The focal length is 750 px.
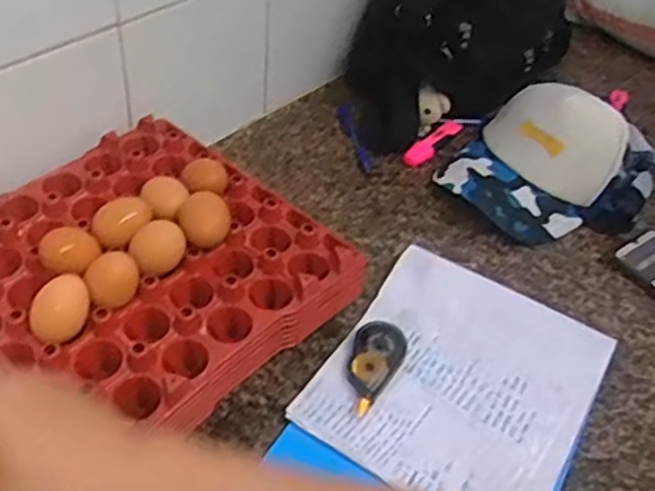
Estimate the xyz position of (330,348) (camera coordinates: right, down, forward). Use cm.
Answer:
(0.3, 9.6, 70.3)

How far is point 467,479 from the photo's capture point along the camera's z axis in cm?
62.3

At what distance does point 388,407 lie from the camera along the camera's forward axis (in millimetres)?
656

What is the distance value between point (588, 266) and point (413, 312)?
22.3 cm

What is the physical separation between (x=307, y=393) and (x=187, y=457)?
0.286m

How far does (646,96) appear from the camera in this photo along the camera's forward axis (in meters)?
1.134

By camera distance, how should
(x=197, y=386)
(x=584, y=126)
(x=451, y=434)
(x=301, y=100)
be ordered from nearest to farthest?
1. (x=197, y=386)
2. (x=451, y=434)
3. (x=584, y=126)
4. (x=301, y=100)

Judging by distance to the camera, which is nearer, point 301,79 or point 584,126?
point 584,126

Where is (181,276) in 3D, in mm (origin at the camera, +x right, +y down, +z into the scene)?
(-126, 27, 641)

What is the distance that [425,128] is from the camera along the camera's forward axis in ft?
3.041

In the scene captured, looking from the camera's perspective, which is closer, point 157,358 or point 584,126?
point 157,358

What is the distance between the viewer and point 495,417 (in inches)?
25.93

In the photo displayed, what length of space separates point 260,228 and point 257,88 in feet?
1.108

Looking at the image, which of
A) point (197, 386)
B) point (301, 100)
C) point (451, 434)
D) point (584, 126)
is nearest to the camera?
point (197, 386)

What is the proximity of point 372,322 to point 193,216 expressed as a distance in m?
0.197

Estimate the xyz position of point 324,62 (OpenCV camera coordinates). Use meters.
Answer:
(-0.005, -0.255, 1.026)

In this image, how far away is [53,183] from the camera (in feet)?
2.338

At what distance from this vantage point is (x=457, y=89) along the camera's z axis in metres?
0.919

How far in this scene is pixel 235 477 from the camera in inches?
15.11

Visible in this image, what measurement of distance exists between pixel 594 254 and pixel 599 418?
20.9cm

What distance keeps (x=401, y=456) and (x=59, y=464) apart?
327 mm

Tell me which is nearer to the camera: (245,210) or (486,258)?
(245,210)

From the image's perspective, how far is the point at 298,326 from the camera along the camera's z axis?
636mm
